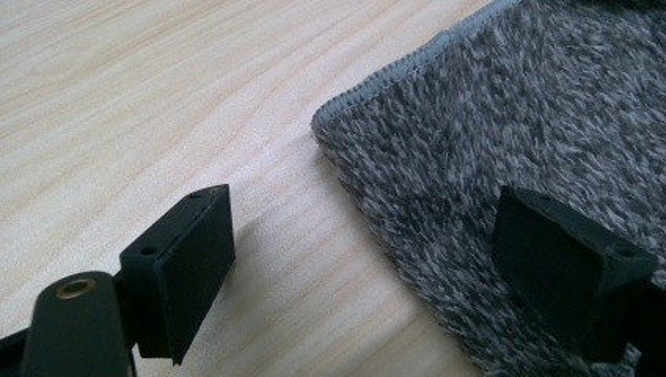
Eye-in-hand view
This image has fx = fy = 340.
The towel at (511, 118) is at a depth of eleven centimetres.
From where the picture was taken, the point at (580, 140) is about ten centimetres away.
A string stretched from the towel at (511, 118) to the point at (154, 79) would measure thirteen centimetres.
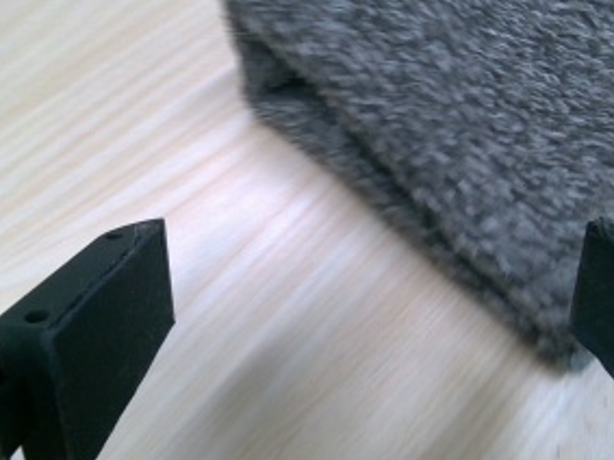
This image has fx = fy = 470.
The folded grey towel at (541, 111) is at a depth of fourteen centimetres.
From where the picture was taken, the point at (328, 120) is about fifteen centimetres away.
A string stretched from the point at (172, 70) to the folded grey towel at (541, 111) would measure thirteen centimetres.
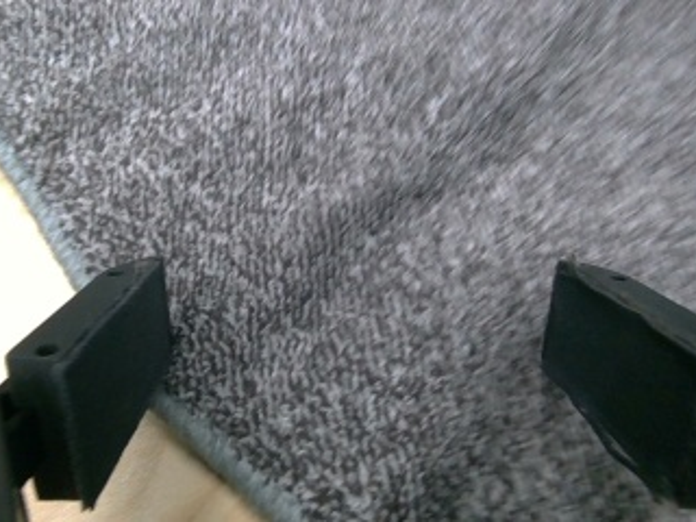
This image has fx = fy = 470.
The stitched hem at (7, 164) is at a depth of eleven centimetres.
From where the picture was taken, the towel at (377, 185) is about twelve centimetres away.
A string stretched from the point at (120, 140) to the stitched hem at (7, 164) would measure three centimetres.
